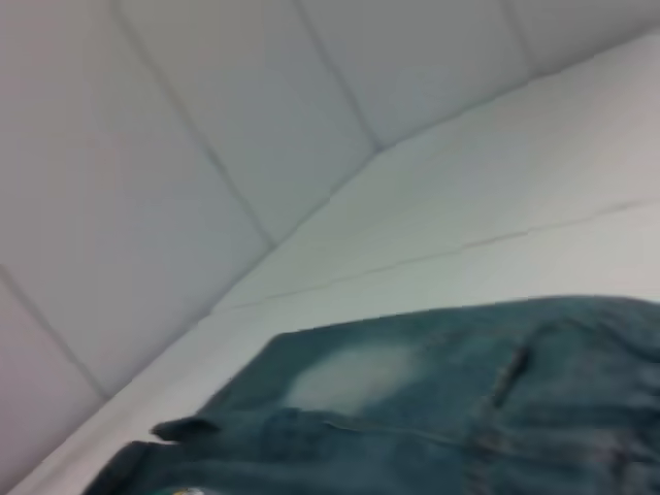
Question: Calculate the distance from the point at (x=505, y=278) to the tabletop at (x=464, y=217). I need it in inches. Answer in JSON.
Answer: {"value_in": 8.0}

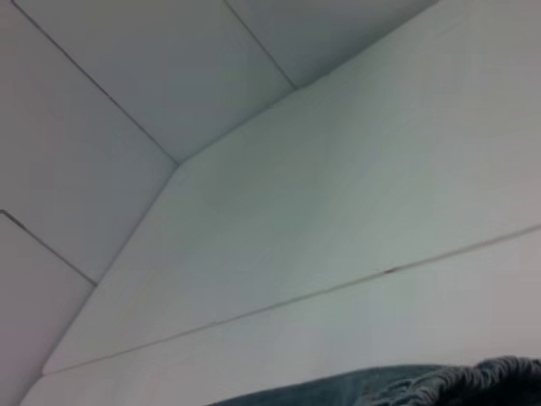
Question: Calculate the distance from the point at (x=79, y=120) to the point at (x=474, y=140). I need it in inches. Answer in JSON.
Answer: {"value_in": 33.6}

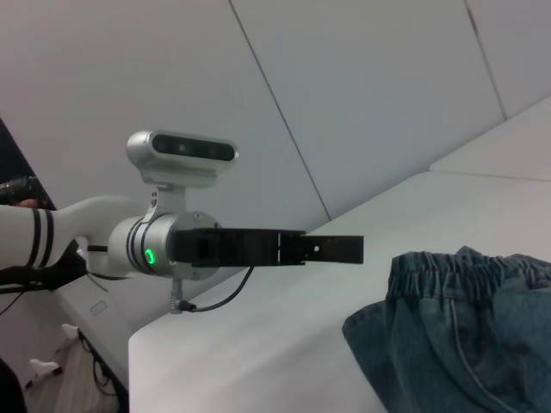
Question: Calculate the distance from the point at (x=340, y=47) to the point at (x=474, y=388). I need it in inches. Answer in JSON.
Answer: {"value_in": 25.9}

